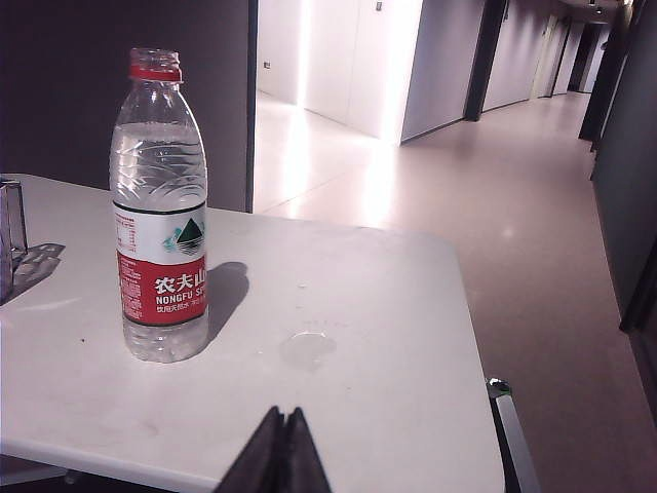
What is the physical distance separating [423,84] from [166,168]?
4.394 m

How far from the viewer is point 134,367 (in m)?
0.357

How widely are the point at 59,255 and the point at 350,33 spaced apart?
4348mm

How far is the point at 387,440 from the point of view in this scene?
1.033 ft

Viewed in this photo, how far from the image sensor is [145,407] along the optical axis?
0.321 m

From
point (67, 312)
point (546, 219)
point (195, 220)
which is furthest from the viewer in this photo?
point (546, 219)

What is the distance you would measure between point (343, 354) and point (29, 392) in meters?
0.230

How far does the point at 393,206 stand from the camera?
289.7 cm

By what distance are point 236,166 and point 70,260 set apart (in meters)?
1.891

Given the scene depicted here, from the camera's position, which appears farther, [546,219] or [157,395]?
[546,219]

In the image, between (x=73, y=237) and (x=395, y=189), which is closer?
(x=73, y=237)

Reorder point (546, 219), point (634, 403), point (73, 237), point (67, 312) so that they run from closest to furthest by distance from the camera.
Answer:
point (67, 312) → point (73, 237) → point (634, 403) → point (546, 219)

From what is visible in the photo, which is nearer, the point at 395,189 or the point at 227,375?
the point at 227,375

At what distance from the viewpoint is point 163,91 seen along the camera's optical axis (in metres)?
0.298

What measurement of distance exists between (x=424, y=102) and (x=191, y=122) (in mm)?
4484

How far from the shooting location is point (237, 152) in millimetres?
2311

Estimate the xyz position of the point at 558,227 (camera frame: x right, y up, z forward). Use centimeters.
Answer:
(136.0, 10.6, 284.1)

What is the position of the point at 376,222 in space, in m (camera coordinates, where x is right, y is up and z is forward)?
(0.237, 0.129, 2.644)

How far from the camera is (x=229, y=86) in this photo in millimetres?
2122

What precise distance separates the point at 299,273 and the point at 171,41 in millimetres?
1552

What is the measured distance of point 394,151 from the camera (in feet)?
13.680

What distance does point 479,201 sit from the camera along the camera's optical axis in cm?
315.9

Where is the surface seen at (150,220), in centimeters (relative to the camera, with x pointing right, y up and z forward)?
(-12.2, 1.6, 31.2)
